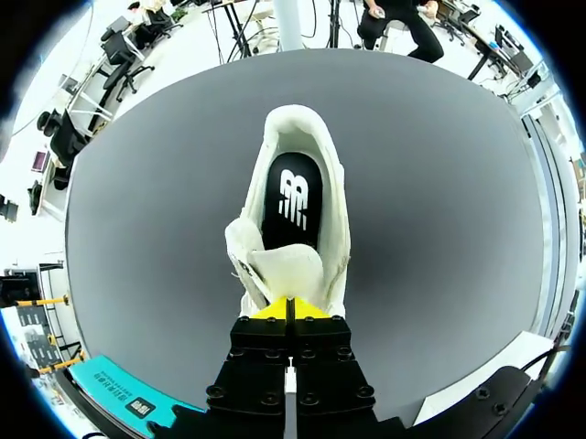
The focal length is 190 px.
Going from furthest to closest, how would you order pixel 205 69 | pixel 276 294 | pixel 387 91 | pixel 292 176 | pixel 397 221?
pixel 205 69 → pixel 387 91 → pixel 397 221 → pixel 292 176 → pixel 276 294

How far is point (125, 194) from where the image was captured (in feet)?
0.899

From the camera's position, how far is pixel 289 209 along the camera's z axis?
193 millimetres

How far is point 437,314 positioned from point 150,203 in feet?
1.568

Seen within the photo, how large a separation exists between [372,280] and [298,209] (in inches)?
4.88

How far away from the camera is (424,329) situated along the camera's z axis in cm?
19.5

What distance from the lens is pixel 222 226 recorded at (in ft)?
0.792

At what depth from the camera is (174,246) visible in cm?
24.7

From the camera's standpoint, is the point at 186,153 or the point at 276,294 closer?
the point at 276,294

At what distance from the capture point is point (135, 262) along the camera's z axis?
0.254 meters

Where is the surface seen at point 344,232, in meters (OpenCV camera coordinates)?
(0.041, 0.007, 0.146)

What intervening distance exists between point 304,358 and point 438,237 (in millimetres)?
247

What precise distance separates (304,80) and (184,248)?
0.325m

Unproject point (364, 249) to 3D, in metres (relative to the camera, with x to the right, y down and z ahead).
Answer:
(0.088, 0.030, 0.219)

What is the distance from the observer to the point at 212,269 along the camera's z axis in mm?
237

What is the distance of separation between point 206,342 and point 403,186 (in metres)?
0.353

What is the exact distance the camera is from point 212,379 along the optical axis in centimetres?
21.7

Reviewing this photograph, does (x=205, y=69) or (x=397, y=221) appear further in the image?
(x=205, y=69)

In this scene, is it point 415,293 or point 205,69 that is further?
point 205,69

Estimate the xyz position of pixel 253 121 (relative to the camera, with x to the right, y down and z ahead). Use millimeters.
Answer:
(-57, -154, 255)

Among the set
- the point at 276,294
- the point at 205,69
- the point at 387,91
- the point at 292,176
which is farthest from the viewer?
the point at 205,69

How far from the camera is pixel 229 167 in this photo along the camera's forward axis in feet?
0.821

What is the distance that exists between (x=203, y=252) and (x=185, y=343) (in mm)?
158
